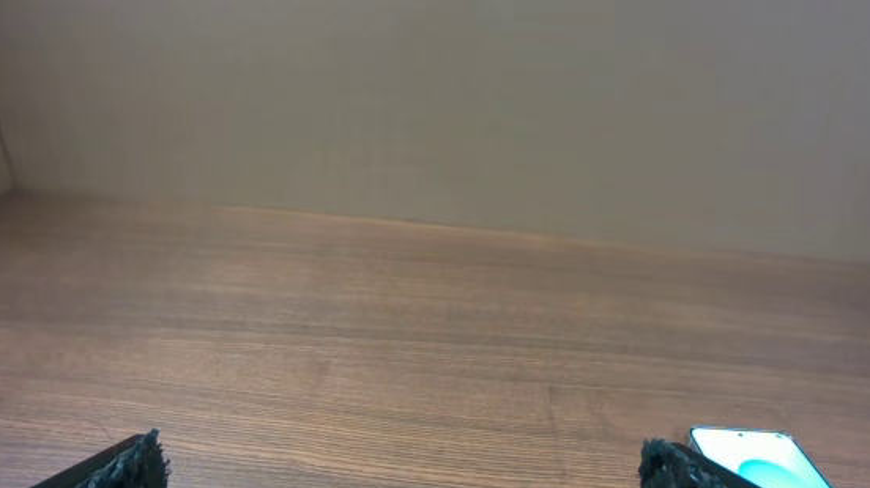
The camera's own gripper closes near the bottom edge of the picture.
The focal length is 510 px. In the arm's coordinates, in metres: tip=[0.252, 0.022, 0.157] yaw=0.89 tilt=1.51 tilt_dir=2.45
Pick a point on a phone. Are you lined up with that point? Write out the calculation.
Phone: at (762, 455)
Spot straight below the gripper: below the picture
Gap right in the picture: about 0.236 m
Gap up in the picture: about 0.162 m
Picture right, in the arm's axes = (cos(yaw), sin(yaw)) = (cos(0.89), sin(0.89)) = (0.629, 0.777)
Picture up, in the arm's axes = (-sin(yaw), cos(yaw)) = (-0.777, 0.629)
Move = gap right * picture right + gap up * picture up = 0.236 * (0.629, 0.777) + 0.162 * (-0.777, 0.629) = (0.023, 0.285) m
New position = tip + move = (0.252, 0.022) + (0.023, 0.285) = (0.275, 0.307) m
Length of the move = sqrt(0.023^2 + 0.285^2) = 0.286 m
Lined up (within 0.02 m)? 0.286 >= 0.02, so no
